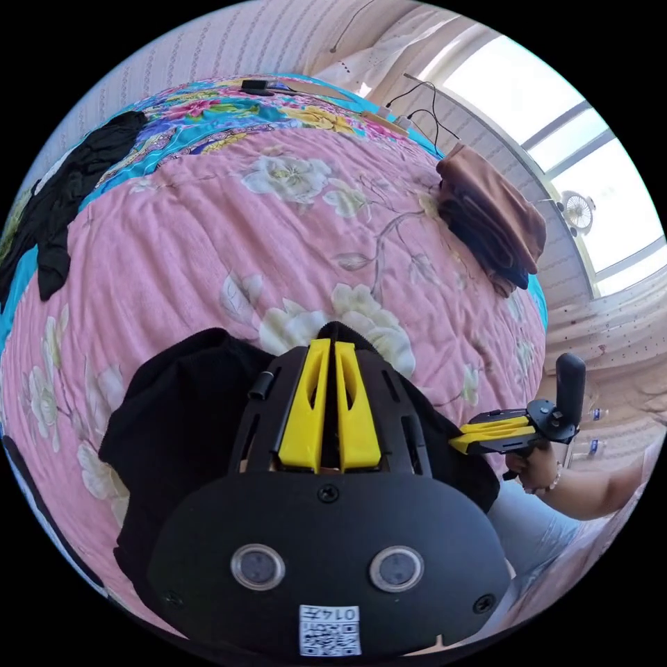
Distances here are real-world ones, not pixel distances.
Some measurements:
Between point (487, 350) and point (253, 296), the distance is thirty-eight centimetres.
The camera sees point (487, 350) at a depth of thirty centimetres.
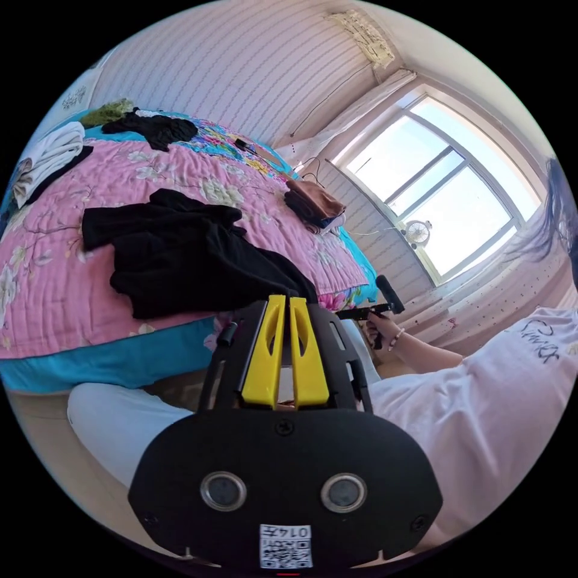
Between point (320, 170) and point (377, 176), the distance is seventy-nine centimetres.
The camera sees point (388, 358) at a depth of one hundred seventy-seven centimetres.
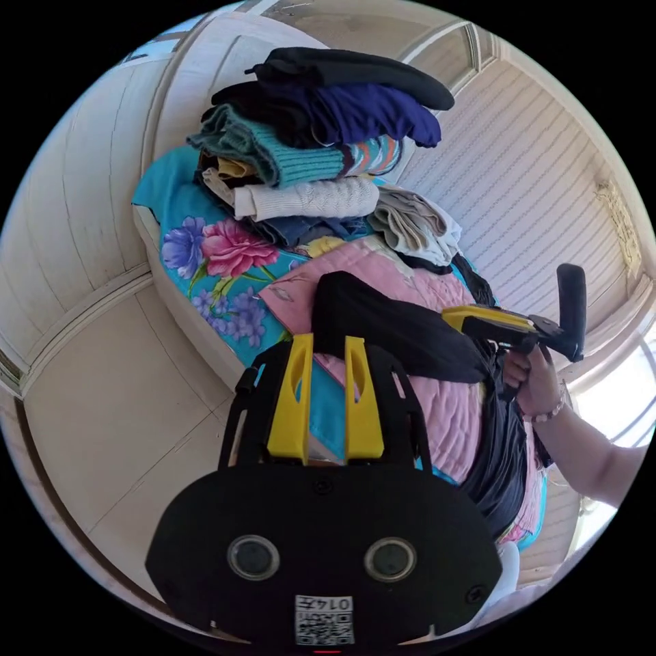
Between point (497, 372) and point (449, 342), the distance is forty centimetres.
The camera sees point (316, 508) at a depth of four centimetres.
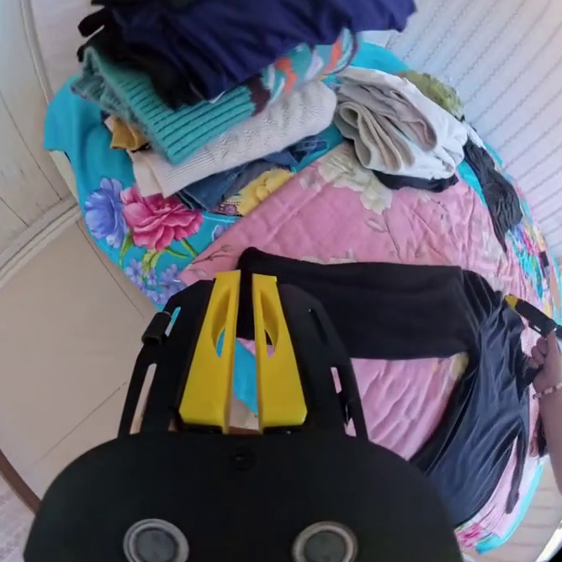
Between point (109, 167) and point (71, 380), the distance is ninety centimetres.
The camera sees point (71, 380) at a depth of sixty-seven centimetres.
